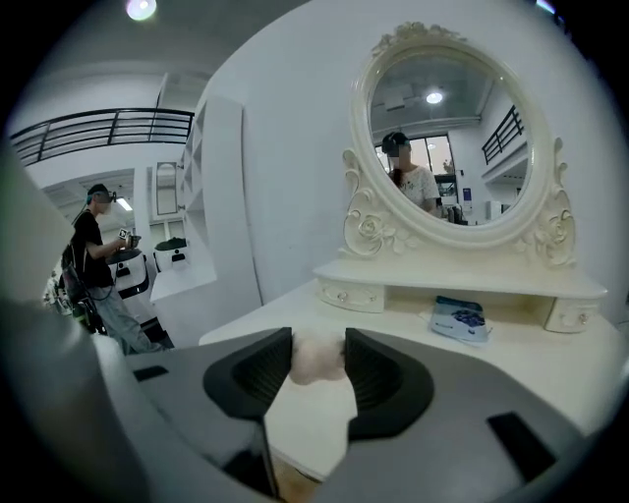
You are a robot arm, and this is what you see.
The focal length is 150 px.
distance camera the surface at (338, 118)
A) 0.13 m
B) 0.08 m
C) 0.23 m
D) 0.39 m
D

Next: the surface at (317, 246) or the surface at (430, 256), which is closer to the camera?
A) the surface at (430, 256)
B) the surface at (317, 246)
A

is the surface at (273, 231) behind the surface at (349, 192) depth-wise
A) No
B) Yes
B

Give me the range from the camera to the surface at (290, 220).
A) 0.63 m
B) 1.06 m
A

What's the distance from my viewpoint to the surface at (221, 192)?
A) 0.71 m
B) 0.48 m
A

how far between the surface at (221, 192) and the surface at (349, 192)
A) 0.71 m
B) 0.42 m
A

